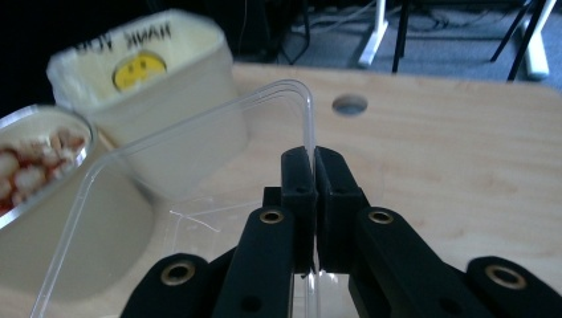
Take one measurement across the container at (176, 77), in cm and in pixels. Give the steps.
Physical span ≈ 16.6 cm
Opposite edges: (69, 108), (224, 42)
Span in pixels = √((224 − 69)² + (108 − 42)²) = 168 px
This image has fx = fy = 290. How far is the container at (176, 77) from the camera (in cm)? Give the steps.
Depth = focal length × physical span / span in pixels = 290 × 16.6 / 168 = 28.7 cm
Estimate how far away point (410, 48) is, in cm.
159.0
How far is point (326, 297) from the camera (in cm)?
24.6
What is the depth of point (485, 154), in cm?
31.5
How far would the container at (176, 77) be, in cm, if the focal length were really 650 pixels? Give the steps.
Depth = focal length × physical span / span in pixels = 650 × 16.6 / 168 = 64.2 cm
